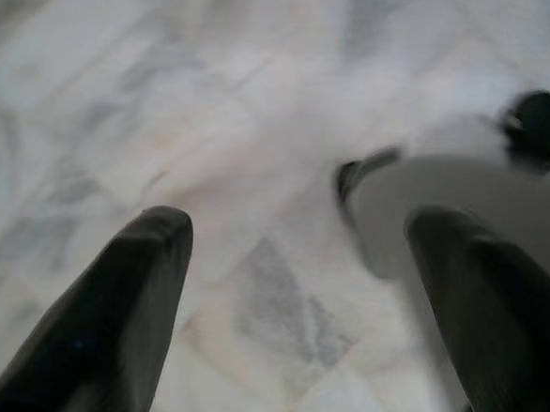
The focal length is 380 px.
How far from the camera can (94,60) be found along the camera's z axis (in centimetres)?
64.6

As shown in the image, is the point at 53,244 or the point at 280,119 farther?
the point at 53,244

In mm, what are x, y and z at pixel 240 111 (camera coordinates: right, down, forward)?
(-56, -155, 624)

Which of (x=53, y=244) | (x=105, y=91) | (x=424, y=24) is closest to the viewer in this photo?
(x=424, y=24)

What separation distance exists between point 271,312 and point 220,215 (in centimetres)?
19.6

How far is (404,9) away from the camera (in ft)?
1.878

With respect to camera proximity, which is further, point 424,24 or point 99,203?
point 99,203

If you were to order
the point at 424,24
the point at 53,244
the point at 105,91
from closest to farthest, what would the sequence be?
the point at 424,24, the point at 105,91, the point at 53,244

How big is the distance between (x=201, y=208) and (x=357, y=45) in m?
0.369

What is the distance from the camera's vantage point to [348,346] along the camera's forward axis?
2.217 feet

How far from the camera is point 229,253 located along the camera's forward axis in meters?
0.673

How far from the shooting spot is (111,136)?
2.177 ft

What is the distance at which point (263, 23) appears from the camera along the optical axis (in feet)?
1.950

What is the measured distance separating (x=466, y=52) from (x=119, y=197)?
62.1 cm

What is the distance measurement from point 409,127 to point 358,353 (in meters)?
0.399

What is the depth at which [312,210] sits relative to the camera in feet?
2.096

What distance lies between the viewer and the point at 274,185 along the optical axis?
2.100ft

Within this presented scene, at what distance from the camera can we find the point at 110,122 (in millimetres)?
659

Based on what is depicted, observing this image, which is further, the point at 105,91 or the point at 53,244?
the point at 53,244

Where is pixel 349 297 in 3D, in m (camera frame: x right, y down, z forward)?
(0.129, 0.157, 0.658)

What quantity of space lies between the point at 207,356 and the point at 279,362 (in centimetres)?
13.4

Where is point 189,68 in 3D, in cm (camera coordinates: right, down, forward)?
(-14.0, -22.4, 62.1)

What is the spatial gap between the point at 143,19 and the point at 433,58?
0.466 meters
